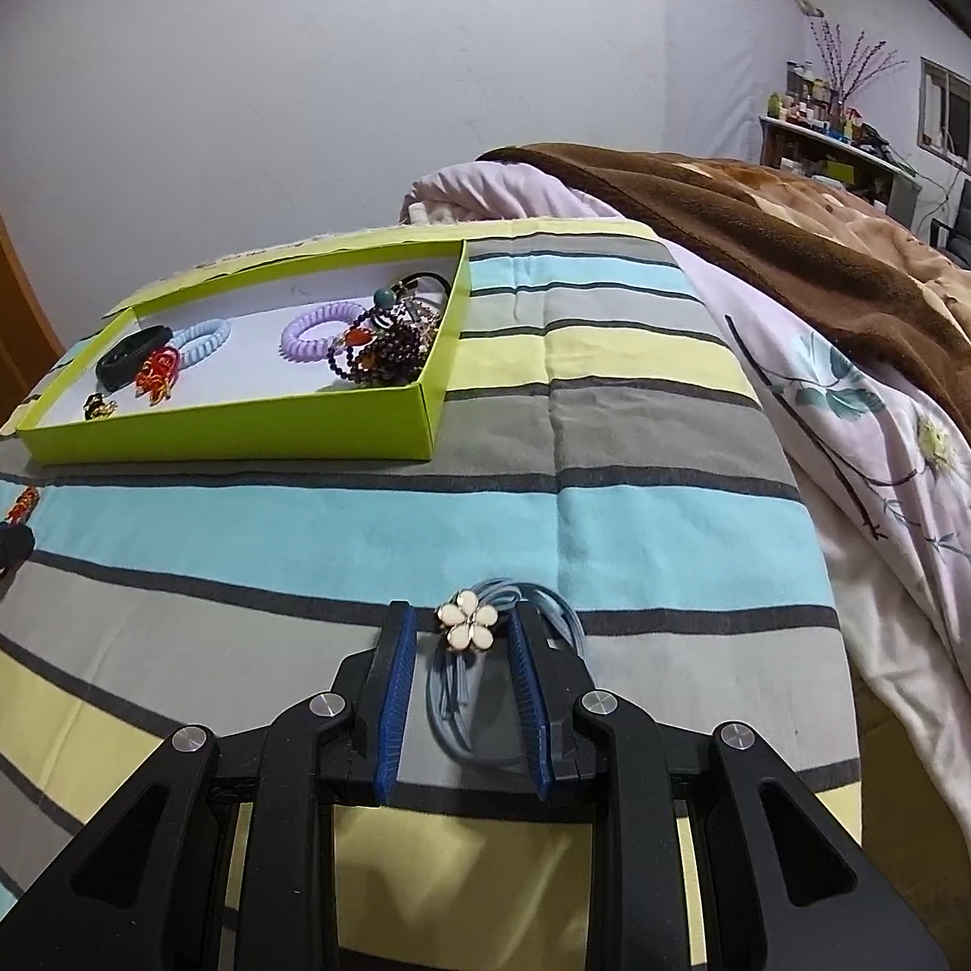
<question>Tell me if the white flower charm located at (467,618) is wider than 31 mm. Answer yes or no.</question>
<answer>No.</answer>
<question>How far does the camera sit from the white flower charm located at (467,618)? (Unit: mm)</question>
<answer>It's roughly 115 mm from the lens.</answer>
